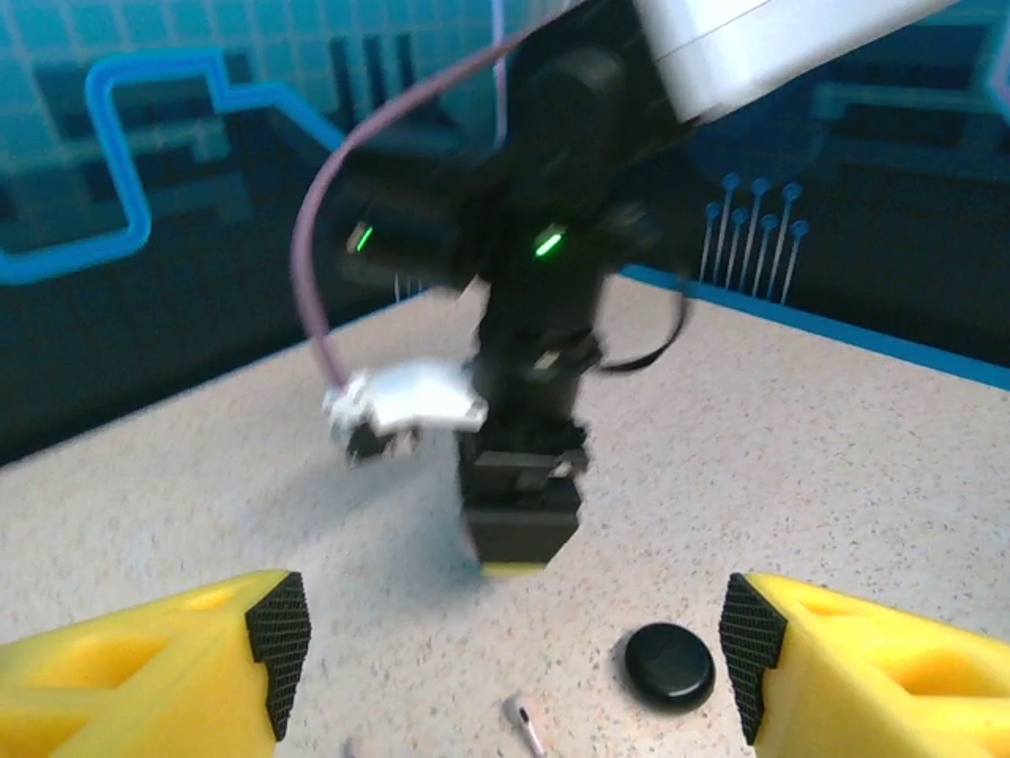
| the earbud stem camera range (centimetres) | 31 |
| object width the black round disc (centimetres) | 5 |
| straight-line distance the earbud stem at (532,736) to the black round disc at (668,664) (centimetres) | 8 |
